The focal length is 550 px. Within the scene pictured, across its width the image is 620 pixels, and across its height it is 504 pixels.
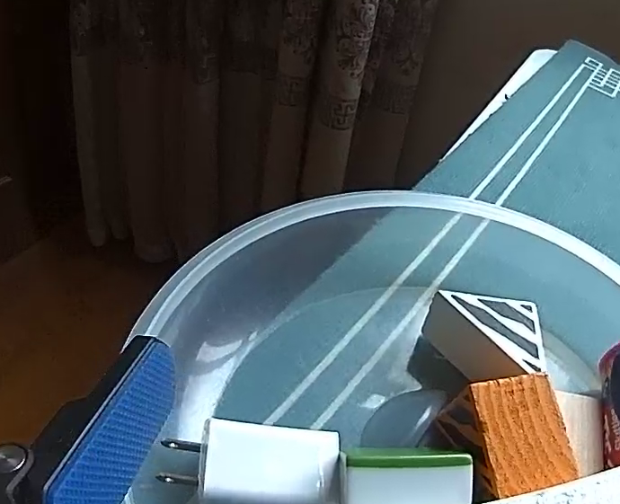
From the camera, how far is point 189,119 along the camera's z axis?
866 mm

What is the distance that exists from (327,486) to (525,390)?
7.0cm

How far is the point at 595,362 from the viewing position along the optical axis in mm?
222

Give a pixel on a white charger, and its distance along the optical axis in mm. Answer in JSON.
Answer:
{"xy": [268, 467], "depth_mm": 161}

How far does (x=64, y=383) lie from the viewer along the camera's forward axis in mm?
952

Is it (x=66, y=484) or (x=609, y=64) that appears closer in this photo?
(x=66, y=484)

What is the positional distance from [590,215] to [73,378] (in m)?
0.941

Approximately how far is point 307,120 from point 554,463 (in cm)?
73.5

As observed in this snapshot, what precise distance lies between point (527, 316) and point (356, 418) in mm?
76

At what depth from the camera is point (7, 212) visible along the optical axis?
1.059 meters

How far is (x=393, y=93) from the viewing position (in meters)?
0.823

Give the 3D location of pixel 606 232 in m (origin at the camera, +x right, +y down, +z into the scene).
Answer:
(0.172, -0.008, 0.290)

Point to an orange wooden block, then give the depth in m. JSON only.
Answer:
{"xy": [522, 430], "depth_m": 0.157}

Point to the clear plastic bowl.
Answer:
(297, 228)

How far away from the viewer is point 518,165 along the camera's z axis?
0.330m

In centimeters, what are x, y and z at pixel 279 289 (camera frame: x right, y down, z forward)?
(-1.3, 1.6, 23.3)

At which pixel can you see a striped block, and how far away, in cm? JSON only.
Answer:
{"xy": [492, 339], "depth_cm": 19.2}

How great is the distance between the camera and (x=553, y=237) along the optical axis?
232mm

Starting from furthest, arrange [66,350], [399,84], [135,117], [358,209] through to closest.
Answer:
[66,350], [135,117], [399,84], [358,209]

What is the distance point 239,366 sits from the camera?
21.2 cm

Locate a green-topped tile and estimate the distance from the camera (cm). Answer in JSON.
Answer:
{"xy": [408, 479], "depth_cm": 15.1}
